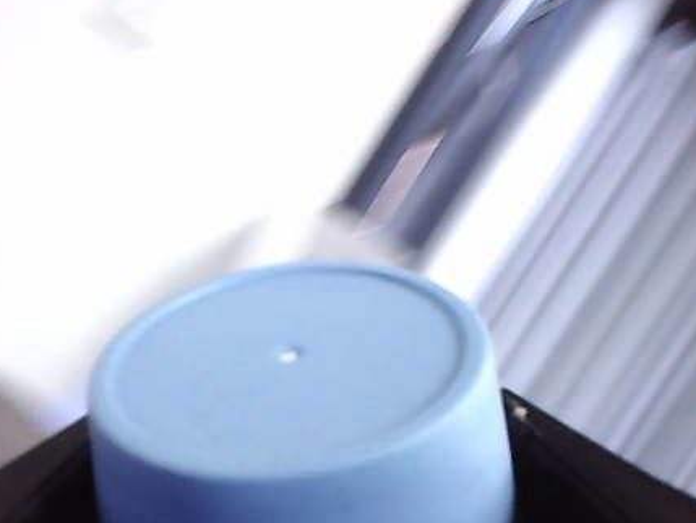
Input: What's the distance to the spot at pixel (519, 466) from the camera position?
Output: ~4.7 inches
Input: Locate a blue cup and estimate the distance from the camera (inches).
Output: (292, 444), 3.4 inches
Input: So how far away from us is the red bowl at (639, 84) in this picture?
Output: I can't spot any red bowl.
